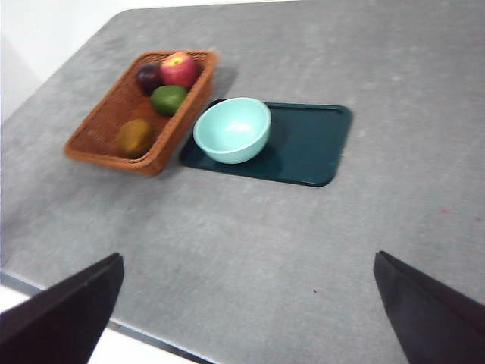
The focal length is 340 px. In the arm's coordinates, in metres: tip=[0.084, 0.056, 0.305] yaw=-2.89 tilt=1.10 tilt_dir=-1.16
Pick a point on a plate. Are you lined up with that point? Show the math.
Plate: at (311, 144)
Spot straight below the gripper: below the picture
Offset right in the picture: about 0.019 m
Offset up in the picture: about 0.337 m
Picture right, in the arm's axes = (cos(yaw), sin(yaw)) = (cos(-2.89), sin(-2.89)) = (-0.969, -0.249)
Picture up, in the arm's axes = (-sin(yaw), cos(yaw)) = (0.249, -0.969)
Move = offset right * picture right + offset up * picture up = 0.019 * (-0.969, -0.249) + 0.337 * (0.249, -0.969) = (0.066, -0.331) m
Target = tip + move = (0.084, 0.056) + (0.066, -0.331) = (0.150, -0.275) m
Distance to move = sqrt(0.066^2 + (-0.331)^2) = 0.338 m
Lined up (within 0.02 m)? 0.338 >= 0.02, so no
